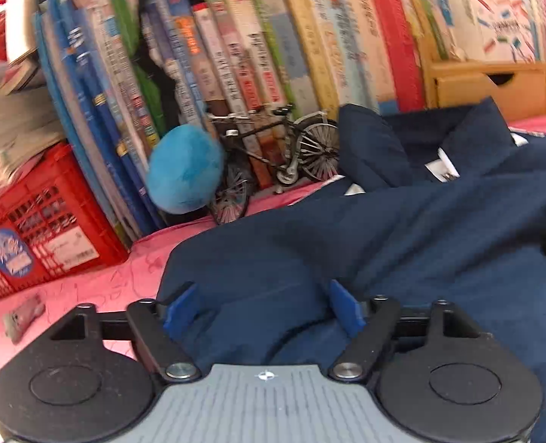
the spot at pixel (486,88) distance from lens: 22.9 centimetres
estimated depth of the spot at pixel (108,198): 24.3 centimetres
the spot at pixel (150,184) depth (from camera): 21.8 centimetres
the spot at pixel (267,43) camera depth: 23.4 centimetres
depth to the spot at pixel (29,180): 20.2 centimetres
the spot at pixel (49,149) z-depth: 19.4 centimetres
the spot at pixel (406,157) depth from viewpoint: 20.8 centimetres
